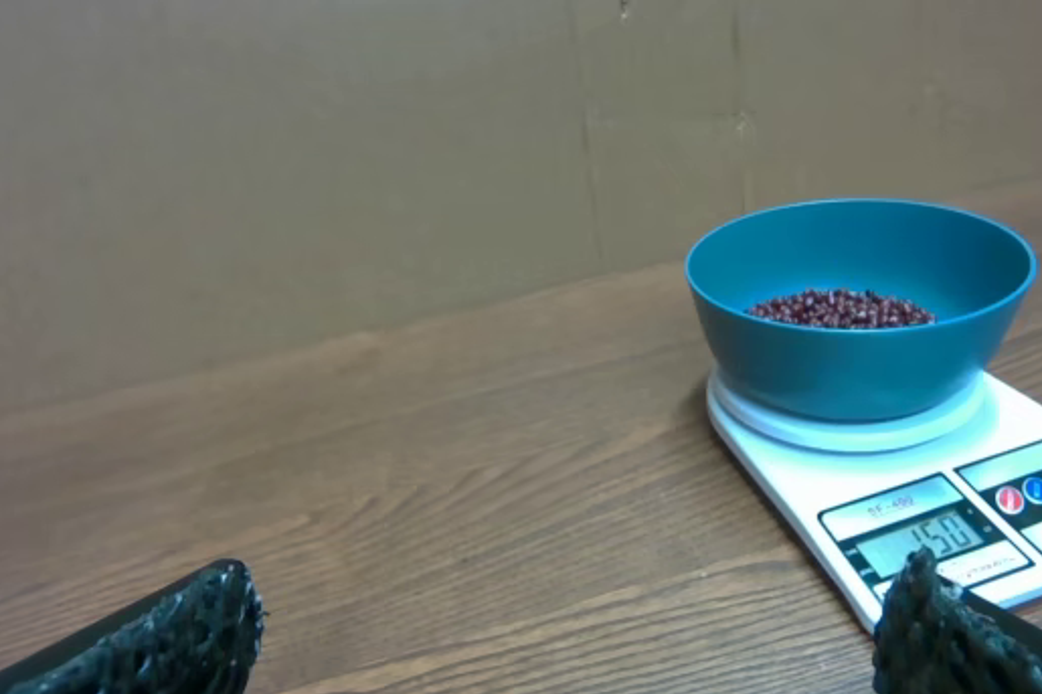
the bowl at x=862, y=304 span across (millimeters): 138
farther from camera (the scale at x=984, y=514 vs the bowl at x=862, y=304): bowl
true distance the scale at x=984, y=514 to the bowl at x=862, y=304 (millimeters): 136
